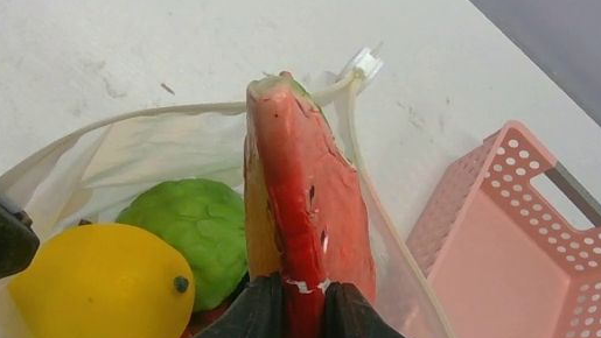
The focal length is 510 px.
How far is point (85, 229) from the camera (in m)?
0.200
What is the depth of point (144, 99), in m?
0.383
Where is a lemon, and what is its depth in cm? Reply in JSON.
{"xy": [103, 288], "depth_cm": 18.4}
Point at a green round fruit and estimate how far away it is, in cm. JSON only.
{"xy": [189, 210], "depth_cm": 25.0}
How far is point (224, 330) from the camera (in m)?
0.097
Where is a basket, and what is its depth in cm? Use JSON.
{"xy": [536, 280], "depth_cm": 52.4}
